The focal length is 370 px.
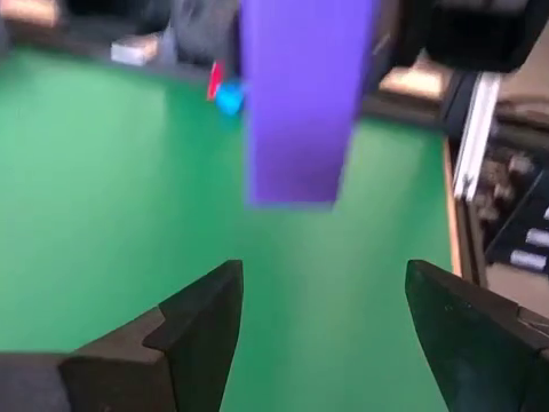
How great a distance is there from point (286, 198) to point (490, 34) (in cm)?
12.0

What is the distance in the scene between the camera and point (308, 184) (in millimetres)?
99

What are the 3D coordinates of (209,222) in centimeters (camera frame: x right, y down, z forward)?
(-5.3, 1.4, 30.7)

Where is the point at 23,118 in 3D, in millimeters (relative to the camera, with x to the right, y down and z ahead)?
(-263, -92, 399)

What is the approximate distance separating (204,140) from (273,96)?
0.32 metres

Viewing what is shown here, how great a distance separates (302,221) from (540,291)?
1.35 metres

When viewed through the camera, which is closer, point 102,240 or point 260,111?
point 260,111

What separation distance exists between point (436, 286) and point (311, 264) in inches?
7.83

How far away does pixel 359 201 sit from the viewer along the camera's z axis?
1.106ft

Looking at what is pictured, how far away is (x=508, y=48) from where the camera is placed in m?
0.15

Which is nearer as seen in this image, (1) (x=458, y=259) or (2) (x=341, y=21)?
(2) (x=341, y=21)

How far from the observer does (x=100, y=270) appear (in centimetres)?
26.6

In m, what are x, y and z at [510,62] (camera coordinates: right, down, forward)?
(0.097, -0.059, 0.147)

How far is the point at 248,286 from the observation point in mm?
264

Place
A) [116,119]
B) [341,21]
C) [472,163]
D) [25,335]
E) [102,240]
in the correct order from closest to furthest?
[341,21] < [25,335] < [102,240] < [472,163] < [116,119]

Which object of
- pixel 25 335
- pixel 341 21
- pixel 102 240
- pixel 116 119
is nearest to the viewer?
pixel 341 21

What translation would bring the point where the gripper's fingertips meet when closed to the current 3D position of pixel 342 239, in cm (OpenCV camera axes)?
(4.1, 0.8, 19.4)

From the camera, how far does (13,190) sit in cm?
31.9

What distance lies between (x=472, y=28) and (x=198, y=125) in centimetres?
30.9

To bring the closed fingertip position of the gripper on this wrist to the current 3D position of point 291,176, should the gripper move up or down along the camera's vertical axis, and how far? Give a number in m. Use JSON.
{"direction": "up", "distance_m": 0.028}

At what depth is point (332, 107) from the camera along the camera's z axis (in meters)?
0.09

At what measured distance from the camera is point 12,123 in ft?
1.28

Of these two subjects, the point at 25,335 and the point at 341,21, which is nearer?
the point at 341,21

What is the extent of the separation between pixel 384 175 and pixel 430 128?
0.12 metres

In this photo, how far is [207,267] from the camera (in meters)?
0.27

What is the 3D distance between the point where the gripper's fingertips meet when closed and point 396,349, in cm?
16.1

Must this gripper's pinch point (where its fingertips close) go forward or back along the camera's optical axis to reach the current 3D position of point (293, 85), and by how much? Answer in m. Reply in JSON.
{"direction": "back", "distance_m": 0.027}
